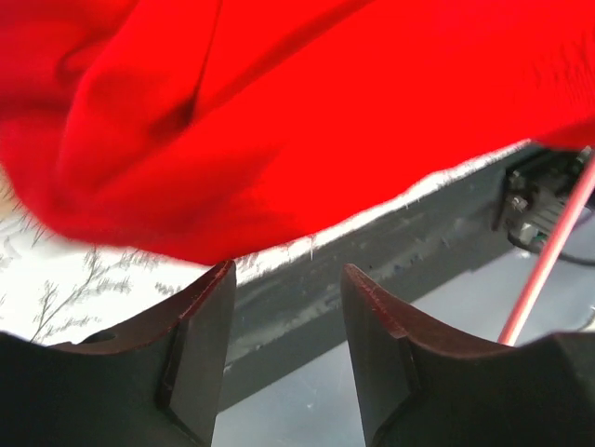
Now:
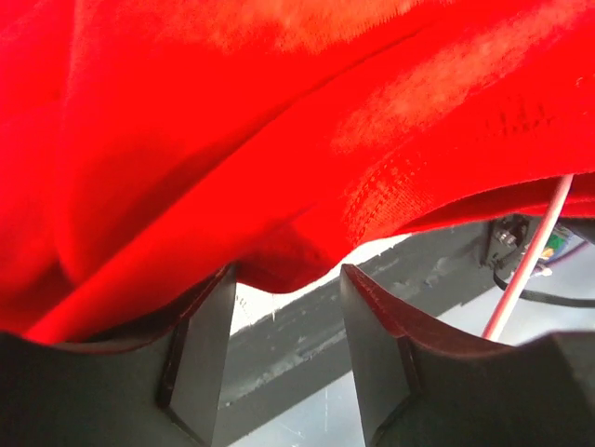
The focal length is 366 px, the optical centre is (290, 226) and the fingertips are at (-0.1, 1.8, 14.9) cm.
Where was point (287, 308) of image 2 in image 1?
[322, 250]
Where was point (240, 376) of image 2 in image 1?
[271, 319]
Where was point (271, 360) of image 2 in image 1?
[301, 306]
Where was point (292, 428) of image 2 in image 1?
[310, 384]
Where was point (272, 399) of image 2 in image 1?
[298, 348]
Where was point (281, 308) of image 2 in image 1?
[318, 248]
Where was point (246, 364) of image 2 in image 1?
[278, 307]
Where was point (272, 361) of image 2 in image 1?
[302, 307]
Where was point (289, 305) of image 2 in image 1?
[325, 247]
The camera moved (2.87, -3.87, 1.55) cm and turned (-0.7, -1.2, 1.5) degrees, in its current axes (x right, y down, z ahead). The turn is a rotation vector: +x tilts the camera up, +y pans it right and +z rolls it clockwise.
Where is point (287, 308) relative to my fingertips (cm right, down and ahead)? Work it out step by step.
Same point in image 1: (322, 250)
Lens distortion: small
Corrected for the turn = (322, 250) rotated by (0.7, 1.2, -1.5) degrees = (330, 245)
Shift in y = 245 - 308 = -63 px
Pixels from centre = 245 - 226 = 19 px
Depth = (focal length · move down - pixels from centre · move ahead) / shift = (366 · (-3.87) - 19 · 1.55) / (-63) = (-1416.42 - 29.45) / (-63) = -1445.87 / (-63) = 23.0 cm
Right of the camera = (x - centre x) · depth / focal length = (287 - 290) · 23.0 / 366 = -0.2 cm
Down from the camera = (y - centre y) · depth / focal length = (308 - 226) · 23.0 / 366 = 5.2 cm
From the fingertips = (right, down, depth) - fingertips = (-0.2, 5.2, 23.0) - (-0.1, 1.8, 14.9) = (-0.1, 3.4, 8.1) cm
Between the fingers? no
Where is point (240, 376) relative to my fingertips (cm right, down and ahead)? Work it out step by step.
Same point in image 1: (271, 319)
Lens distortion: small
Corrected for the turn = (271, 319) rotated by (0.7, 1.2, -1.5) degrees = (281, 315)
Shift in y = 315 - 376 = -61 px
Pixels from centre = 315 - 226 = 89 px
Depth = (focal length · move down - pixels from centre · move ahead) / shift = (366 · (-3.87) - 89 · 1.55) / (-61) = (-1416.42 - 137.95) / (-61) = -1554.37 / (-61) = 25.5 cm
Right of the camera = (x - centre x) · depth / focal length = (240 - 290) · 25.5 / 366 = -3.5 cm
Down from the camera = (y - centre y) · depth / focal length = (376 - 226) · 25.5 / 366 = 10.5 cm
From the fingertips = (right, down, depth) - fingertips = (-3.5, 10.5, 25.5) - (-0.1, 1.8, 14.9) = (-3.4, 8.7, 10.6) cm
Between the fingers? no
